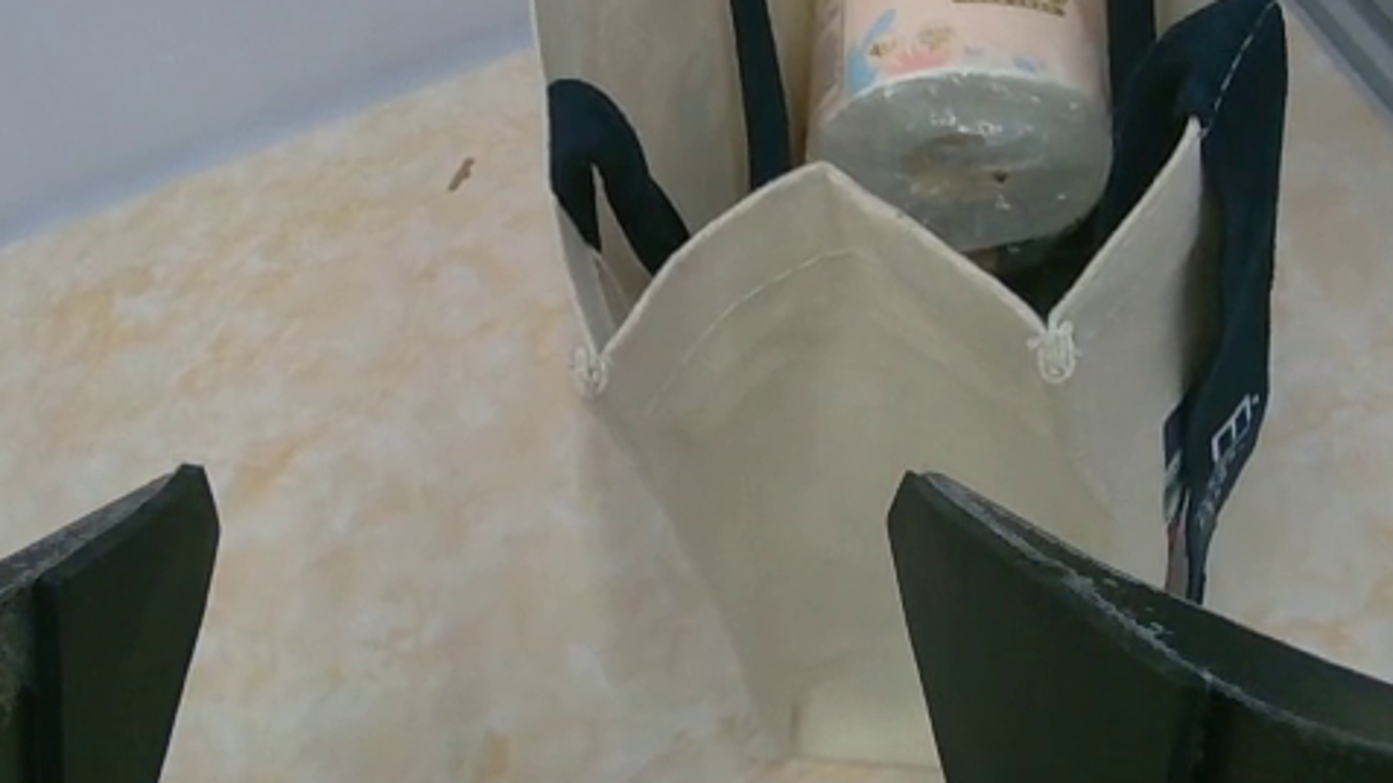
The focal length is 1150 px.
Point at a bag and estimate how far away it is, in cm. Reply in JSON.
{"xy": [792, 352], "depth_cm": 27.0}
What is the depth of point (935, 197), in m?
0.418
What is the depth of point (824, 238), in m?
0.247
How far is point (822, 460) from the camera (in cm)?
29.5
